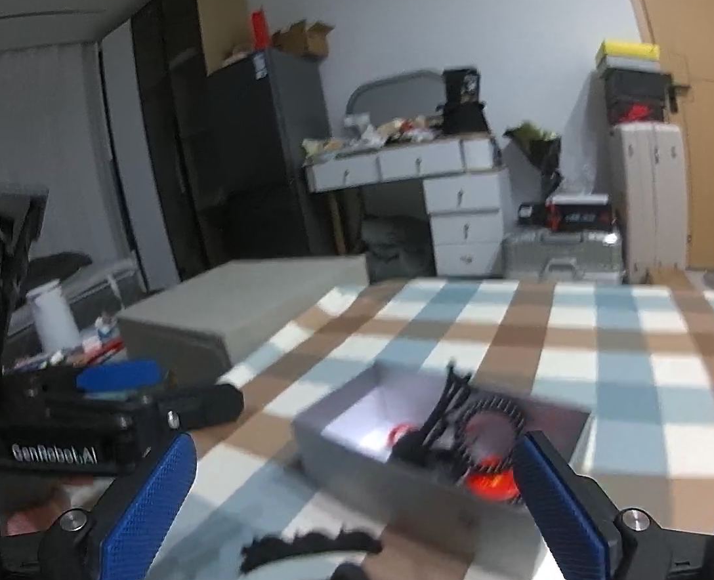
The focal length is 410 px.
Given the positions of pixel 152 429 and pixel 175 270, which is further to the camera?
pixel 175 270

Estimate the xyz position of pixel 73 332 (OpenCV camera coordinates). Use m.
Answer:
(-0.895, 0.119, 1.043)

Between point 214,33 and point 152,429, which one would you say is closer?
point 152,429

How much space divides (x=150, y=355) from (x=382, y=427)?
54.3 centimetres

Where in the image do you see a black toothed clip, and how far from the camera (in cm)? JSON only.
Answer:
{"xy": [313, 544], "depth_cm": 22.2}

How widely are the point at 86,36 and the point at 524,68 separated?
3.312 meters

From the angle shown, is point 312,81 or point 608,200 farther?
point 312,81

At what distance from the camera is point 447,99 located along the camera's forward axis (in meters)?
1.650

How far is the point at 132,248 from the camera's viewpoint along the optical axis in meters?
3.023

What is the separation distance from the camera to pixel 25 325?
1.187 meters

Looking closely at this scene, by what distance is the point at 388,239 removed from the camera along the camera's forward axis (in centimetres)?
211.2

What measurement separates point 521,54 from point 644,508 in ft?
7.113

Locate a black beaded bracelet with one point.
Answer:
(490,422)

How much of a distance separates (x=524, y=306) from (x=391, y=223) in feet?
5.413

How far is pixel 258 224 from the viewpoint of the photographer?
2.275 m

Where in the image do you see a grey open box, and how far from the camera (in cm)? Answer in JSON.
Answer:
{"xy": [411, 495], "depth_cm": 20.3}

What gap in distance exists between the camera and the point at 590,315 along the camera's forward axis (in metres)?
0.476

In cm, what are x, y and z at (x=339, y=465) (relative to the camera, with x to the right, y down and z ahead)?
(-1.1, 11.3, 24.4)

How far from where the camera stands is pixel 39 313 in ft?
3.159

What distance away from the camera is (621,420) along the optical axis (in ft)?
0.909
